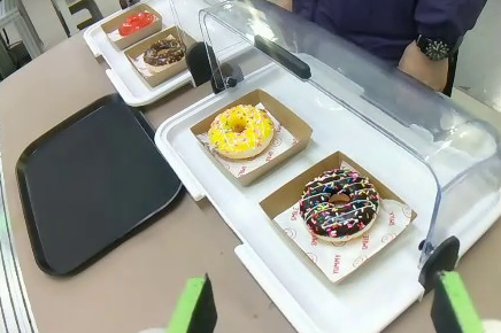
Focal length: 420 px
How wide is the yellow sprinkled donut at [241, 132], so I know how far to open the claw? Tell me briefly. 8.7 centimeters, roughly.
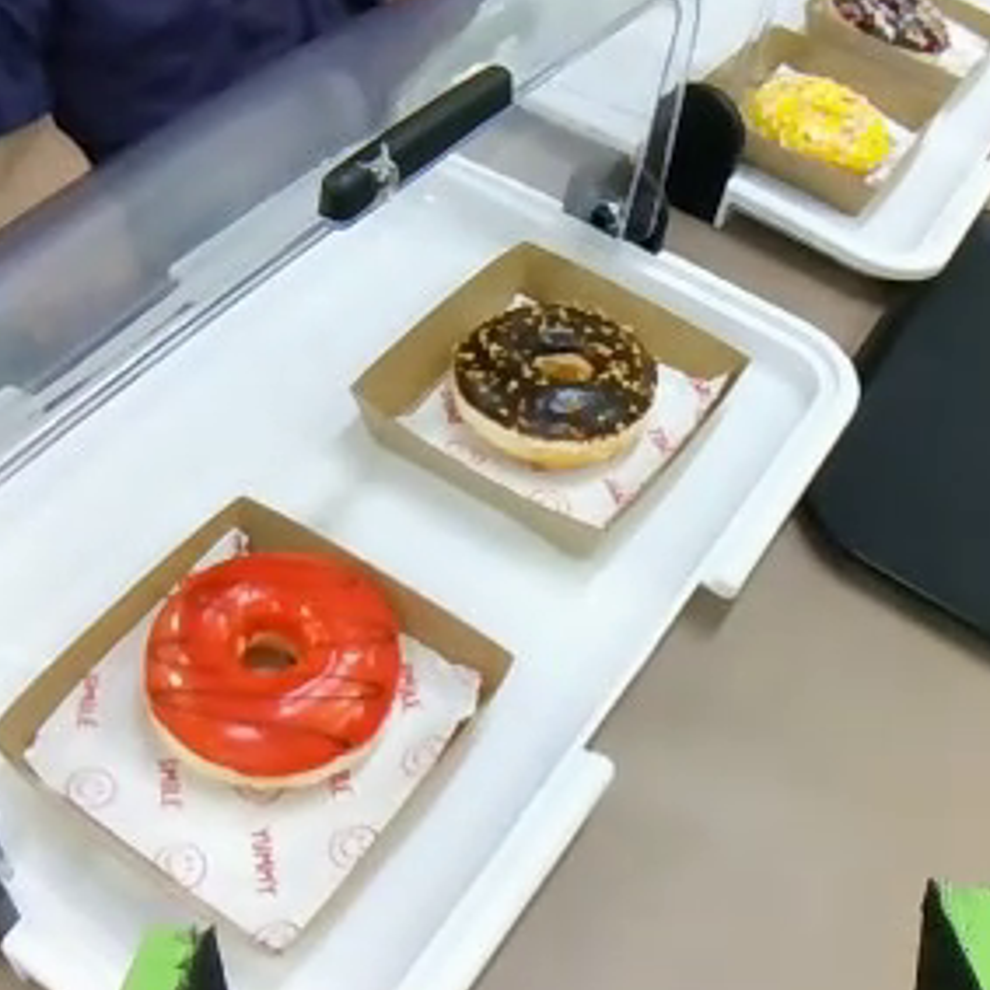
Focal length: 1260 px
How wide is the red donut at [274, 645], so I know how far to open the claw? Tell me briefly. 9.3 centimeters, roughly.
